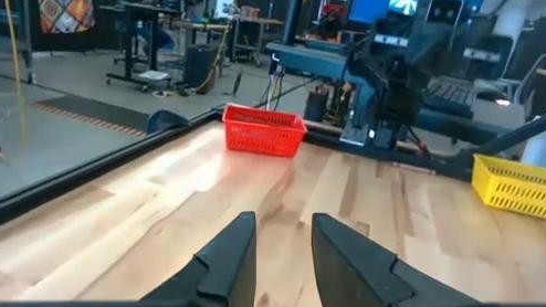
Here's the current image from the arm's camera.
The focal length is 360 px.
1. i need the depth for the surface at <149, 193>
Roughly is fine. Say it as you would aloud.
four hundred fifty-nine millimetres
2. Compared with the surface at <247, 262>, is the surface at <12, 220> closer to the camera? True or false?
false
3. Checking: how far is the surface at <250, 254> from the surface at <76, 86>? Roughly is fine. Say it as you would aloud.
four thousand four hundred thirty-nine millimetres
